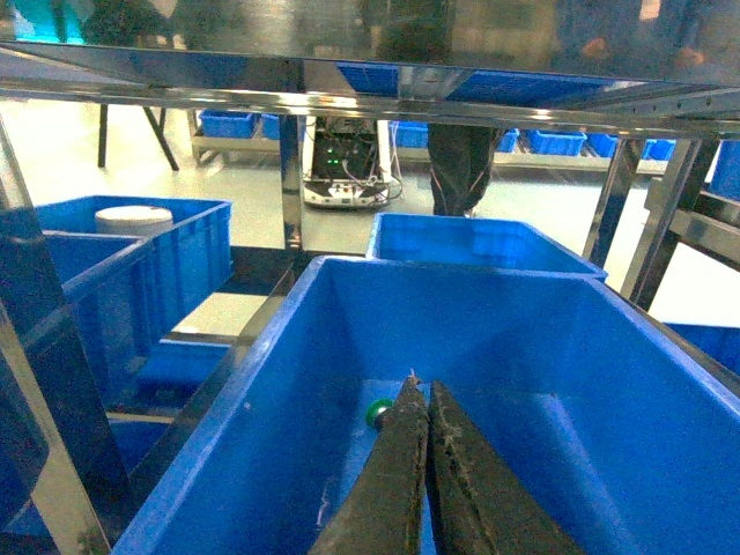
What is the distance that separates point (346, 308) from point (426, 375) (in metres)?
0.14

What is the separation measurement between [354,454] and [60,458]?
0.939ft

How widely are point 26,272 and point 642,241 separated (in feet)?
3.44

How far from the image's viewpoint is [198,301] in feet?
2.73

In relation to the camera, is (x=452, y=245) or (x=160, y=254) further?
(x=452, y=245)

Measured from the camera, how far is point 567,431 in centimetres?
54.9

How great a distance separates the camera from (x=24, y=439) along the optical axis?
0.840 ft

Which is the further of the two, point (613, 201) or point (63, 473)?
point (613, 201)

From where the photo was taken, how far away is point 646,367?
1.377ft

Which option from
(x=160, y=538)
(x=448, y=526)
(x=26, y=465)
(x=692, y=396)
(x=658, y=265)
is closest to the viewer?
(x=448, y=526)

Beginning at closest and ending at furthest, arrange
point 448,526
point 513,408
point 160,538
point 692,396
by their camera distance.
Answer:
point 448,526, point 160,538, point 692,396, point 513,408

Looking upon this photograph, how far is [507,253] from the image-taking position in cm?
103.5

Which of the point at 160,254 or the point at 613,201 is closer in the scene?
the point at 160,254

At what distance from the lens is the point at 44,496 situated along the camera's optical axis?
286 mm

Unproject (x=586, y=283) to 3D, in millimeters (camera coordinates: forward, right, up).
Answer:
(564, 254, 4)

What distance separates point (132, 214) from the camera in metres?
0.94

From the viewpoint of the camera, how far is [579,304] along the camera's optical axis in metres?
0.58

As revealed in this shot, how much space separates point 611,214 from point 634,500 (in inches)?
27.58

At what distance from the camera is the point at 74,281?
0.45m

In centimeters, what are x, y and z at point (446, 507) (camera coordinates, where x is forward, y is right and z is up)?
(7.2, 1.1, -3.4)

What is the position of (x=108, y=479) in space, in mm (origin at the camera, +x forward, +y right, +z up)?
(309, -182, -129)

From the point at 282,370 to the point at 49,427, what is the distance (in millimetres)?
163

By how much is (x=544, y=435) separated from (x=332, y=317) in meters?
0.29
